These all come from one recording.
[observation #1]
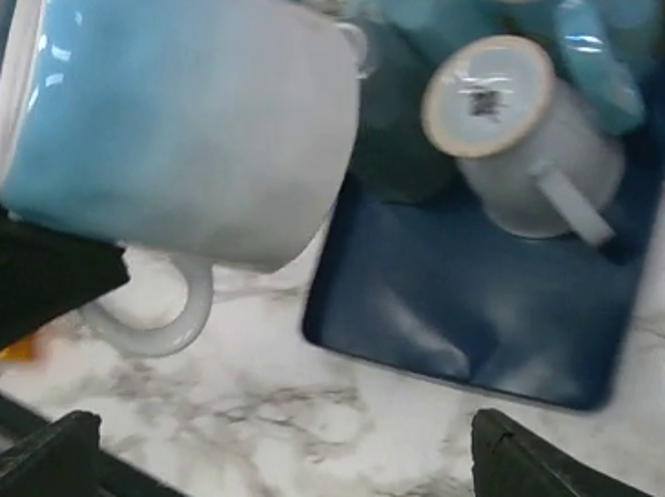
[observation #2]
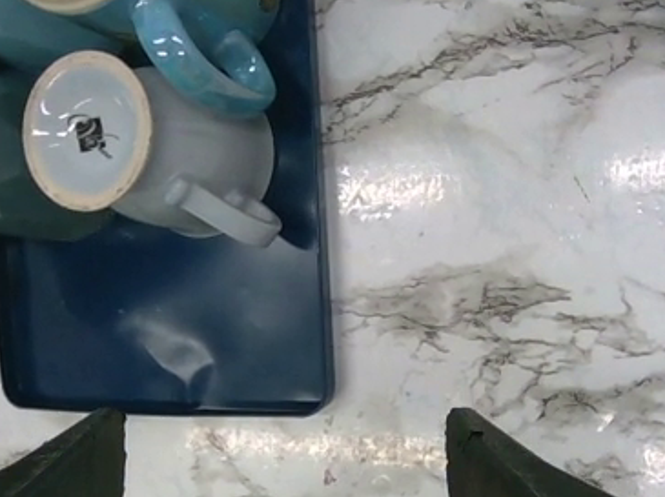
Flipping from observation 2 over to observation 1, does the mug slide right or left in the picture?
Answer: right
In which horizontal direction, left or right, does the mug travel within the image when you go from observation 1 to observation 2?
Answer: left
